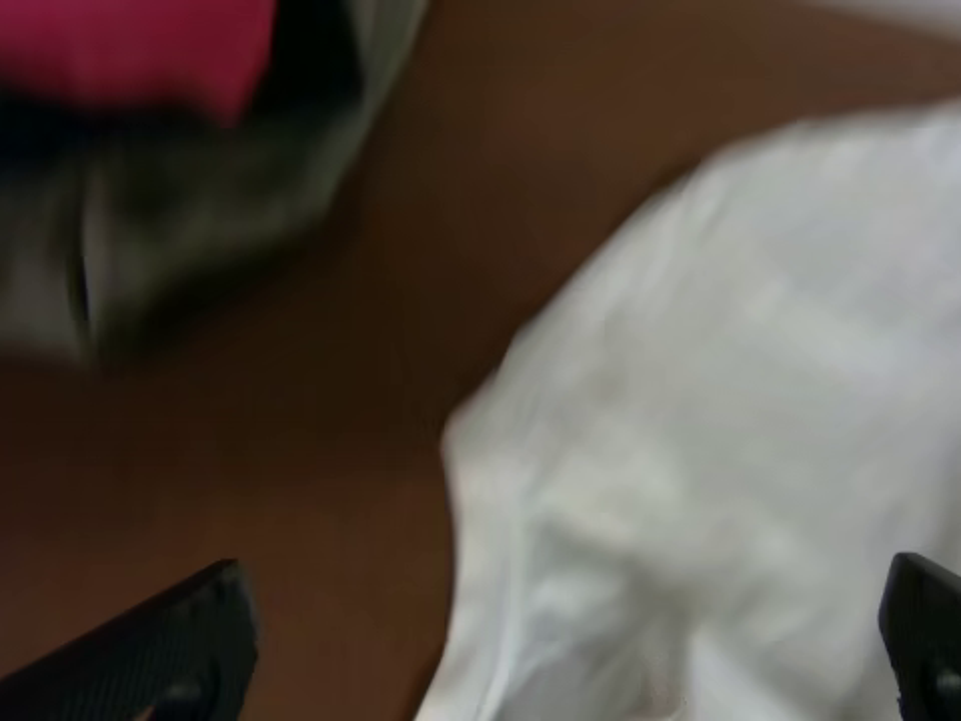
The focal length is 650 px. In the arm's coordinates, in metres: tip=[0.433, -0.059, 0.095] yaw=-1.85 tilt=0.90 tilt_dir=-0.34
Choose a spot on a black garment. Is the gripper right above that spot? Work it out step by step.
Black garment: at (5, 131)
Going straight down, the gripper lands at: (544, 630)
Offset right in the image ≈ -0.167 m
Offset up in the image ≈ 0.133 m
Image right, in the arm's axes = (cos(yaw), sin(yaw)) = (cos(-1.85), sin(-1.85)) = (-0.276, -0.961)
Image up, in the arm's axes = (-sin(yaw), cos(yaw)) = (0.961, -0.276)
Move = offset right × image right + offset up × image up = -0.167 × (-0.276, -0.961) + 0.133 × (0.961, -0.276) = (0.174, 0.124) m
Target = tip + move = (0.433, -0.059) + (0.174, 0.124) = (0.607, 0.065) m
Length of the move = √(0.174² + 0.124²) = 0.214 m
Lined up (within 0.02 m)? 0.214 ≥ 0.02, so no
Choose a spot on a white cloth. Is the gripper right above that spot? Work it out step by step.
White cloth: at (863, 363)
Going straight down, the gripper lands at: (544, 630)
Offset right in the image ≈ 0.113 m
Offset up in the image ≈ 0.091 m
Image right, in the arm's axes = (cos(yaw), sin(yaw)) = (cos(-1.85), sin(-1.85)) = (-0.276, -0.961)
Image up, in the arm's axes = (-sin(yaw), cos(yaw)) = (0.961, -0.276)
Move = offset right × image right + offset up × image up = 0.113 × (-0.276, -0.961) + 0.091 × (0.961, -0.276) = (0.056, -0.134) m
Target = tip + move = (0.433, -0.059) + (0.056, -0.134) = (0.489, -0.193) m
Length of the move = √(0.056² + (-0.134)²) = 0.145 m
Lined up (within 0.02 m)? 0.145 ≥ 0.02, so no
